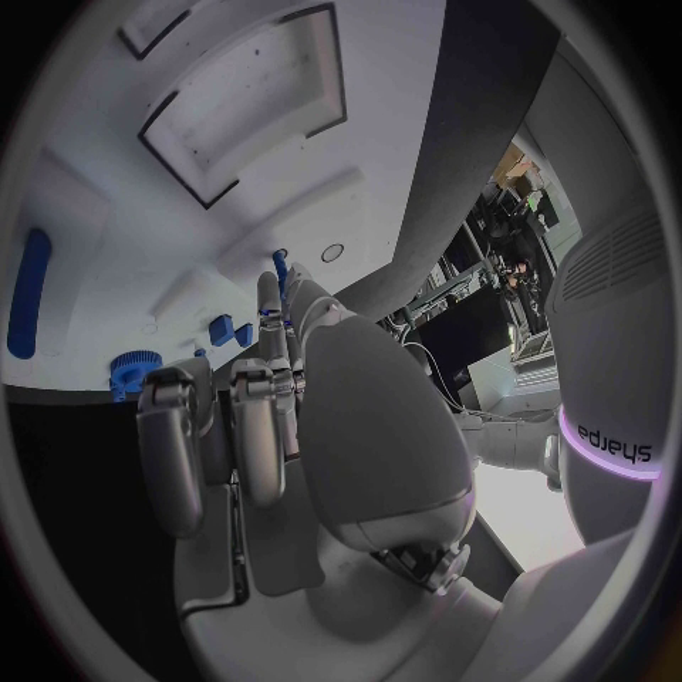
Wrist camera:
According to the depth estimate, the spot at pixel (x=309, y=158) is 9 centimetres from the camera.
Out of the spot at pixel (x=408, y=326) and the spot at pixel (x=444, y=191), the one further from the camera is the spot at pixel (x=408, y=326).
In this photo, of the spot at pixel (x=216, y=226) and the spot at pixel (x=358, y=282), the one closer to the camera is the spot at pixel (x=216, y=226).
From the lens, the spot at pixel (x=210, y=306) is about 14 centimetres away.
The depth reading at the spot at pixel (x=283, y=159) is 8 centimetres.
